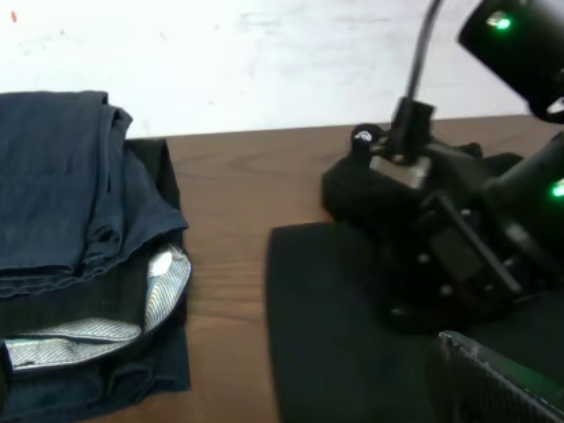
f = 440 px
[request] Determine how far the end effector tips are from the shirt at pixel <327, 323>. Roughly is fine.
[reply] 234mm.
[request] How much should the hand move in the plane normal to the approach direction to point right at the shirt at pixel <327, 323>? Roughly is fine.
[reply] Right 76mm, down 142mm.
